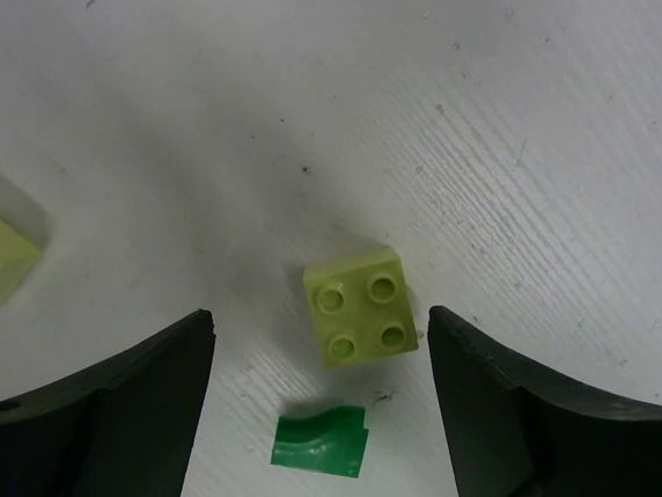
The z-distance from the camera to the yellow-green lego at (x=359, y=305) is 14.2 centimeters.
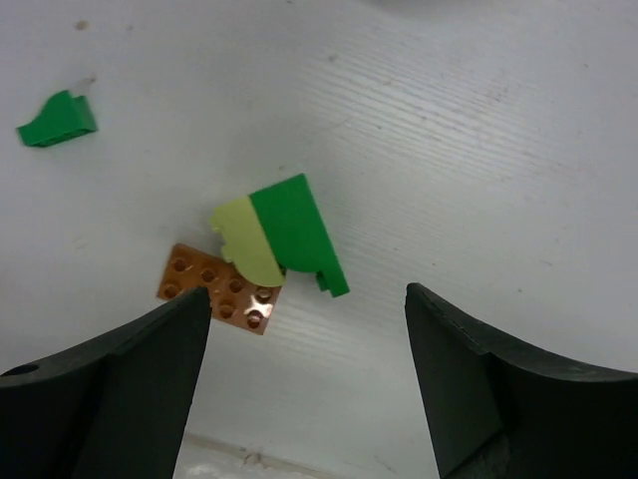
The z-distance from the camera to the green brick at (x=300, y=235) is 19.2 centimeters.
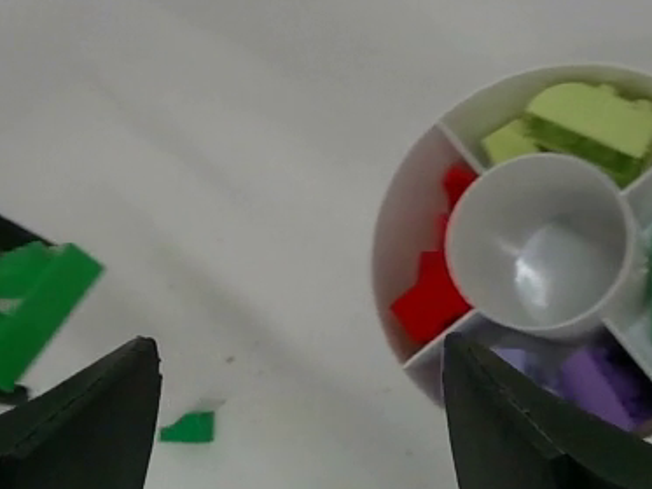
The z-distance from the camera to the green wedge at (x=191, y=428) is 42.0 centimeters.
